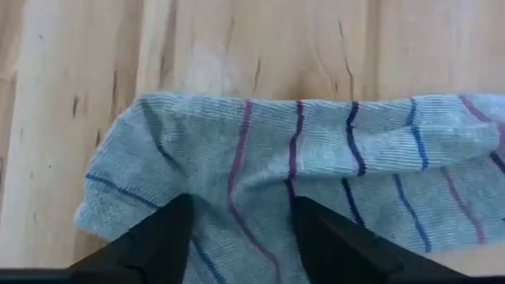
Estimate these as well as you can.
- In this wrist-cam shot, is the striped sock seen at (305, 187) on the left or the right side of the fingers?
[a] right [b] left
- a
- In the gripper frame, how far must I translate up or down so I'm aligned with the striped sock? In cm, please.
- up: 1.1 cm
